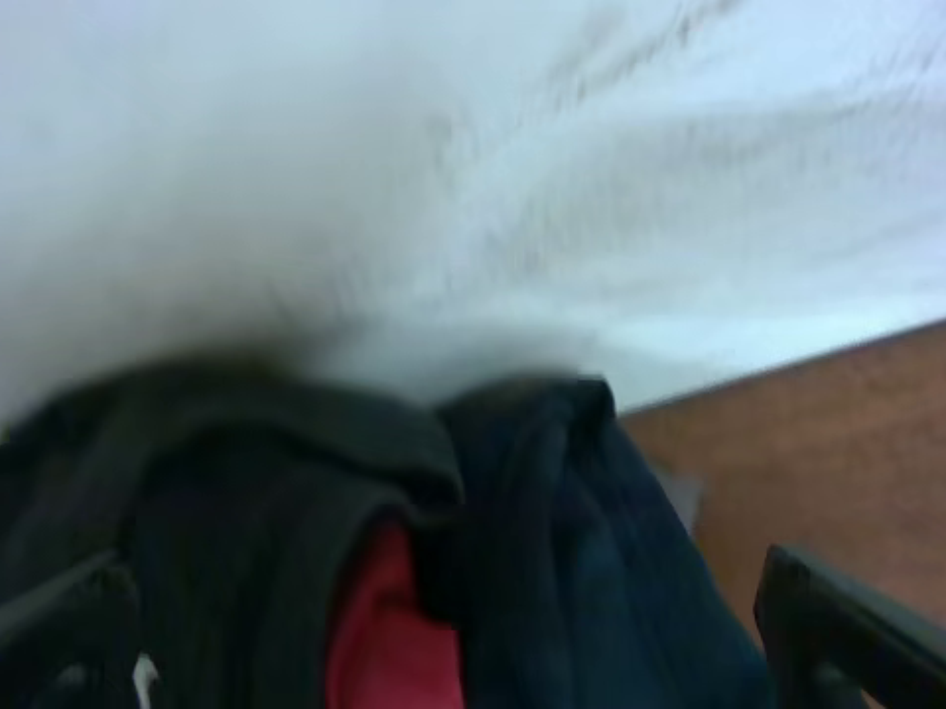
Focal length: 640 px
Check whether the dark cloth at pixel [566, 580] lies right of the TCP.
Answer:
Yes
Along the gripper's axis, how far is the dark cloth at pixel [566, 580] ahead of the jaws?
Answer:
About 6.0 cm
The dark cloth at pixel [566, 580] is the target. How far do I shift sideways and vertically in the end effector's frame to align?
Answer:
Right by 3.2 cm, down by 6.0 cm
